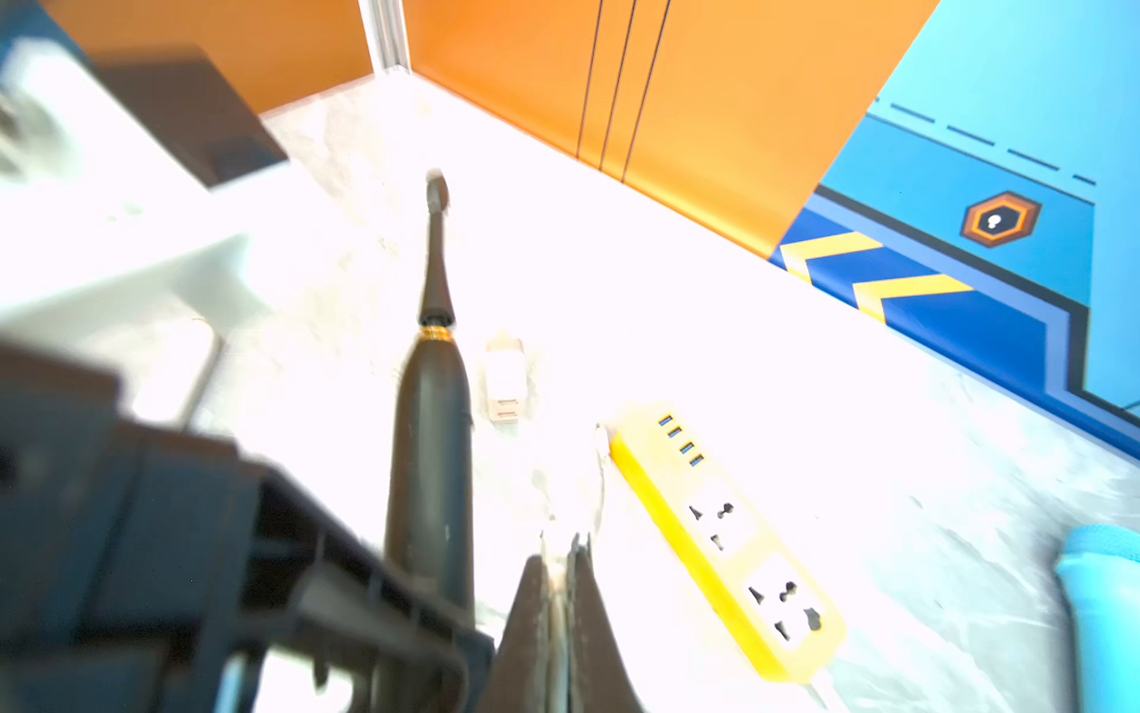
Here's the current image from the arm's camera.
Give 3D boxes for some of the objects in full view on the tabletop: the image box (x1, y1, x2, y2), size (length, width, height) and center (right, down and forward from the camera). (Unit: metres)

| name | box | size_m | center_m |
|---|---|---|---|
| yellow power strip | [611, 406, 846, 684] | [0.157, 0.052, 0.031] | [0.088, 0.105, 0.263] |

